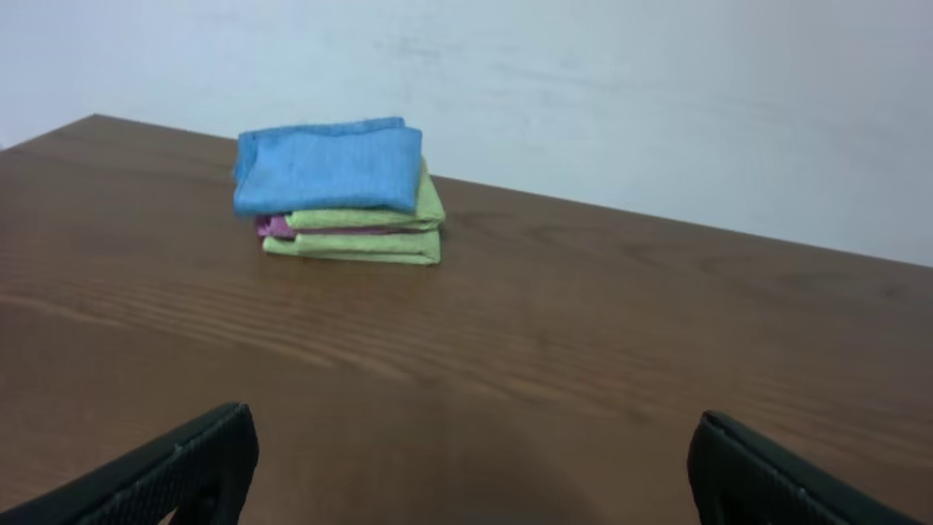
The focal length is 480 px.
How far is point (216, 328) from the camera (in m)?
0.362
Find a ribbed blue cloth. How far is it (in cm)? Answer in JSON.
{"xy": [331, 165], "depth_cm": 43.9}
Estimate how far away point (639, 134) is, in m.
0.619
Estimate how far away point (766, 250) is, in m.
0.607
